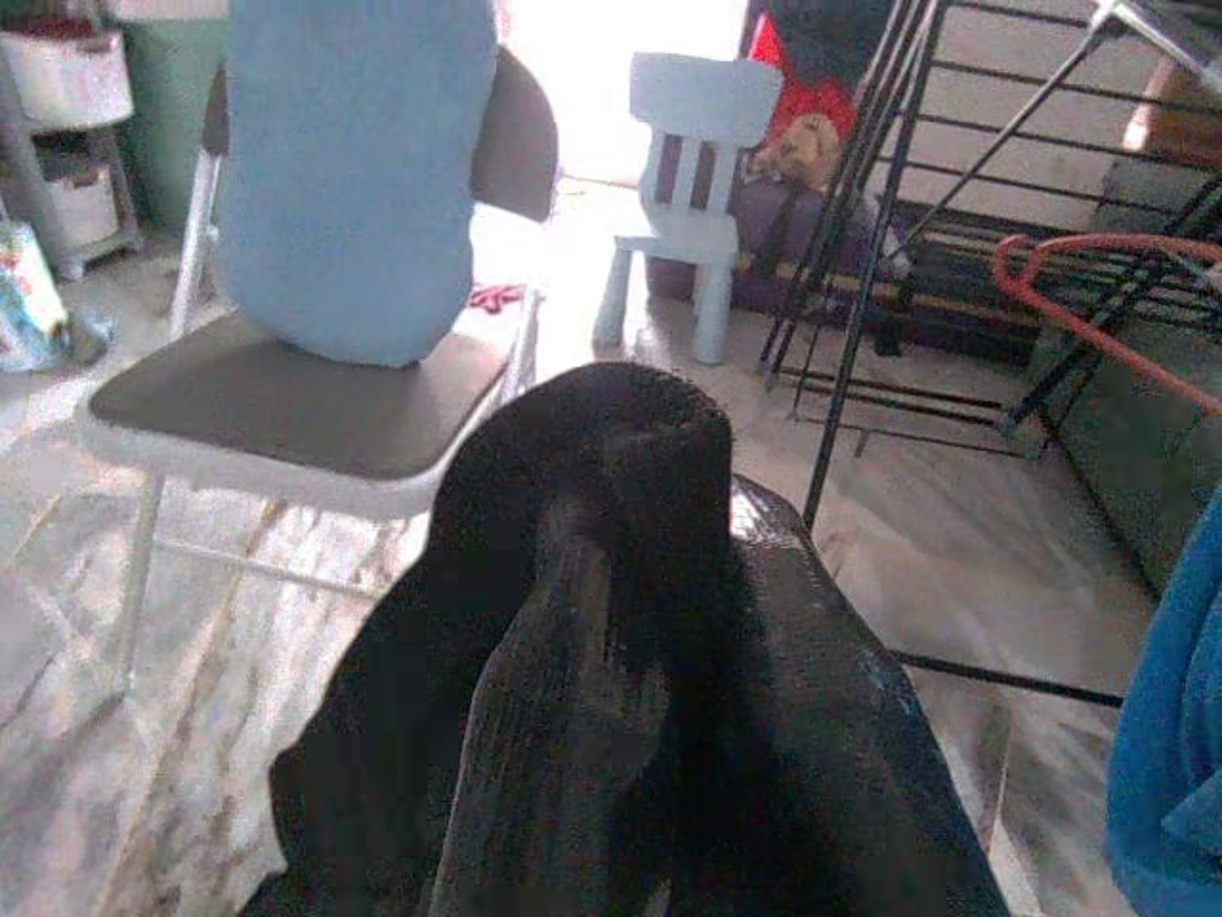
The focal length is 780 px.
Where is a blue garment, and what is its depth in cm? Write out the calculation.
Pixel: (358, 96)
Endpoints: (225, 174), (469, 184)
Size in the image = √((469 − 225)² + (184 − 174)²) = 244 px
True size ≈ 26.5 cm
Depth = focal length × true size ÷ size in the image = 780 × 26.5 ÷ 244 = 84.7 cm
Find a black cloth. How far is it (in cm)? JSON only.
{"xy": [600, 577], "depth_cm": 6.6}
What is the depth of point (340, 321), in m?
0.87
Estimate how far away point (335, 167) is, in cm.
82.5
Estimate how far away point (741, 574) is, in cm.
7.0
